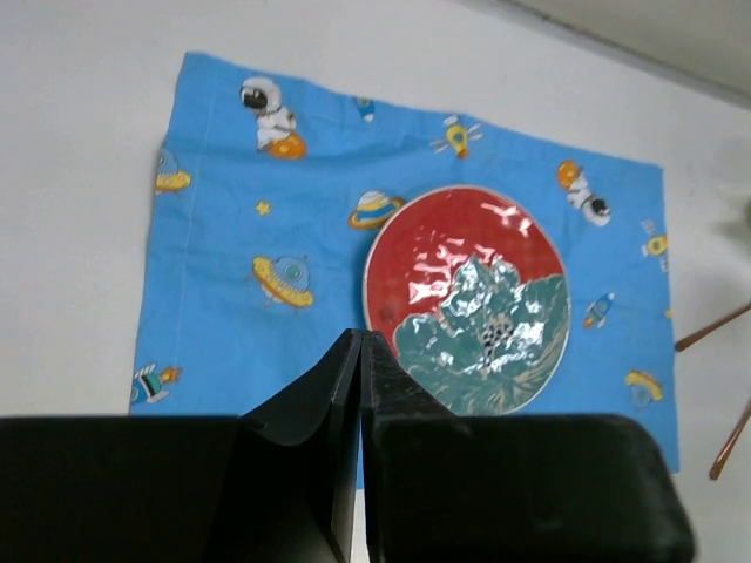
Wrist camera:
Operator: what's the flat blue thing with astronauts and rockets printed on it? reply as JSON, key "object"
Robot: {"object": "cloth"}
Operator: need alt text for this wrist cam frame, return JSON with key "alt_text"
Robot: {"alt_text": "Wrist camera view of black gripper fingers above a red and green plate on a blue space-print cloth, on a white surface."}
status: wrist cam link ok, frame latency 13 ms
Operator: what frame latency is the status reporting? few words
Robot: 13 ms
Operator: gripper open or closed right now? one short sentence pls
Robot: The gripper looks closed, with its two black fingers meeting in the middle.
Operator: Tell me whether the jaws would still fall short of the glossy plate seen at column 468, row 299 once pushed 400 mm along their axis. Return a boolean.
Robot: False
